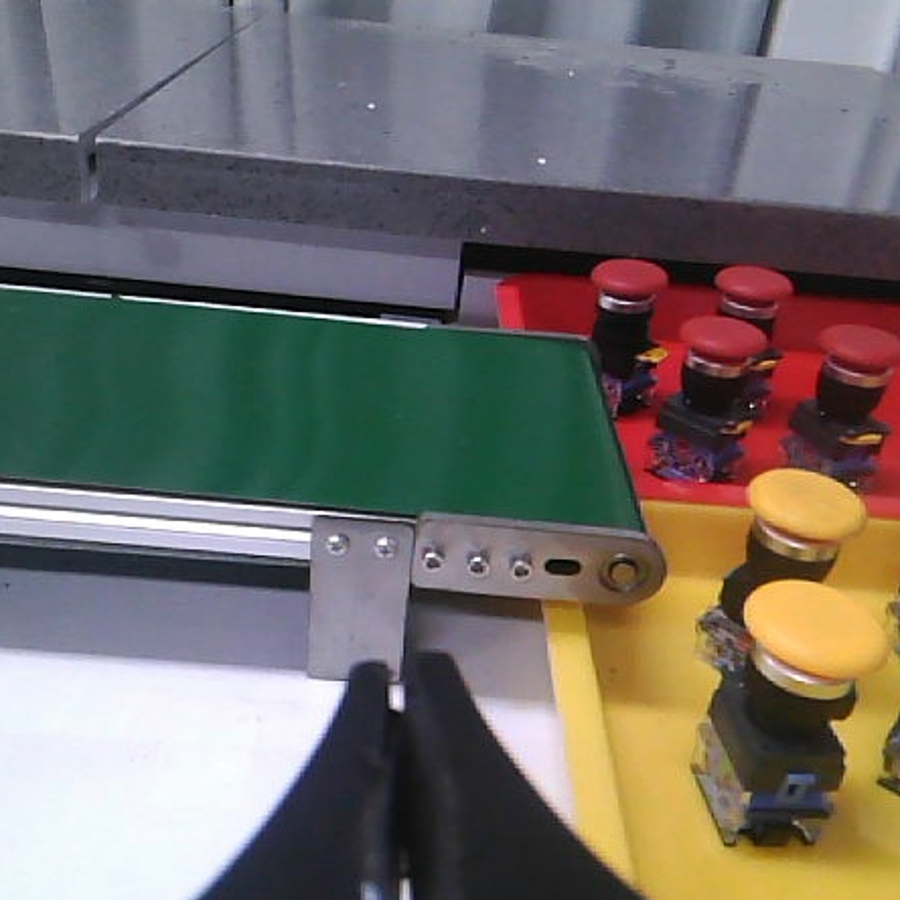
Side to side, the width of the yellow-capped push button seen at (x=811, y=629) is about 3.4 cm.
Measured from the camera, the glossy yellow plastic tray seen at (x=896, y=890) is 29.2 cm away.
